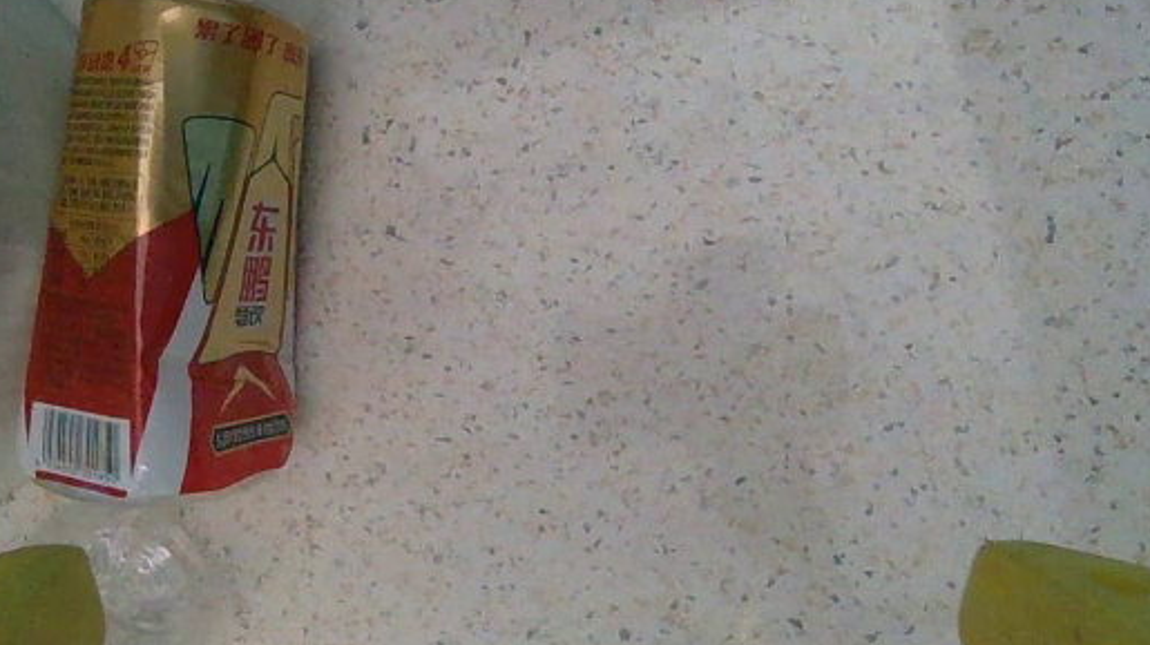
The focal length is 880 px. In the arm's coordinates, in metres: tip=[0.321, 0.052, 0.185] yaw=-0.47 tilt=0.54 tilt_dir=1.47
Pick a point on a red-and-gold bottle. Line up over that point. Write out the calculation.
Red-and-gold bottle: at (177, 255)
Where the gripper would land: (648, 399)
Gap right in the picture ~ -0.115 m
Gap up in the picture ~ 0.044 m
Picture right, in the arm's axes = (cos(yaw), sin(yaw)) = (cos(-0.47), sin(-0.47)) = (0.892, -0.453)
Picture up, in the arm's axes = (-sin(yaw), cos(yaw)) = (0.453, 0.892)
Move = gap right * picture right + gap up * picture up = -0.115 * (0.892, -0.453) + 0.044 * (0.453, 0.892) = (-0.083, 0.091) m
Goal = tip + move = (0.321, 0.052) + (-0.083, 0.091) = (0.238, 0.143) m
Length of the move = sqrt((-0.083)**2 + 0.091**2) = 0.123 m
Lined up to begin with (within 0.02 m)? 0.123 >= 0.02, so no
